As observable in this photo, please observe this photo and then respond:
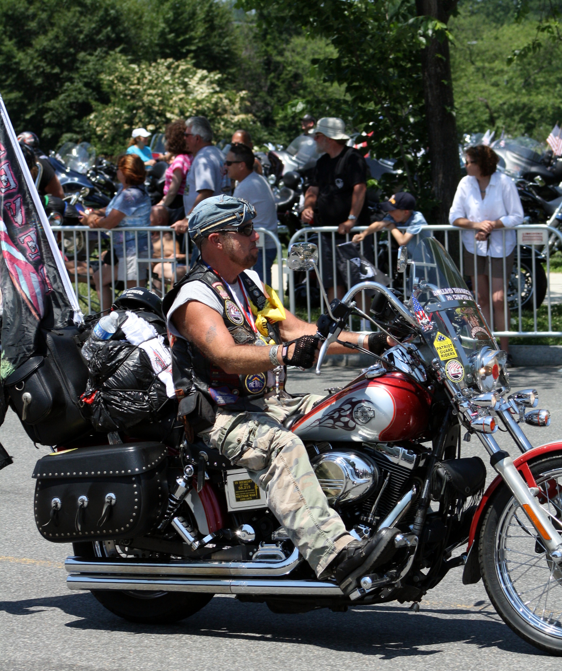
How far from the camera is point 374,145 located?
20734 millimetres

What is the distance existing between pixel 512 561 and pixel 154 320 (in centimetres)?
193

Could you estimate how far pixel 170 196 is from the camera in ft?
64.5

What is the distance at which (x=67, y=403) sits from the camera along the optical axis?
718cm

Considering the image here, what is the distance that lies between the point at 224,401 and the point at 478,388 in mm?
1124

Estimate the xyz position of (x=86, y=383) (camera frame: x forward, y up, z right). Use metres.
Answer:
(7.33, -0.19, -0.79)

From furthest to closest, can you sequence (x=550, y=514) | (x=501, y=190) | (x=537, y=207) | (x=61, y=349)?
(x=537, y=207), (x=501, y=190), (x=61, y=349), (x=550, y=514)

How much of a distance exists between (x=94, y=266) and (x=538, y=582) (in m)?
13.9

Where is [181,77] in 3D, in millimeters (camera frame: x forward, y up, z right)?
(76812, 10921, -4215)

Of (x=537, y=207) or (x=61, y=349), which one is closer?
(x=61, y=349)

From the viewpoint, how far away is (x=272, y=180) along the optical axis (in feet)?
101

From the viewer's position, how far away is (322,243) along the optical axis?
17.3 m

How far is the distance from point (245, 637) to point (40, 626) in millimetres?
939

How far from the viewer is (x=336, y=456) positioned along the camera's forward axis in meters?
6.58

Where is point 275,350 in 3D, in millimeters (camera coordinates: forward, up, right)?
(6336, -51, -19)

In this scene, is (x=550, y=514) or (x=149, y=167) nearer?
(x=550, y=514)

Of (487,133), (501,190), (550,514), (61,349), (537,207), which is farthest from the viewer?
(487,133)

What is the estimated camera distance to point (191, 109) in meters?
73.2

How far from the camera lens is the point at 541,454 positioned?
20.2 ft

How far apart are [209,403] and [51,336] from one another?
0.93m

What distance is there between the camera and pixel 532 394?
628cm

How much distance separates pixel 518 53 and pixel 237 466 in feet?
52.4
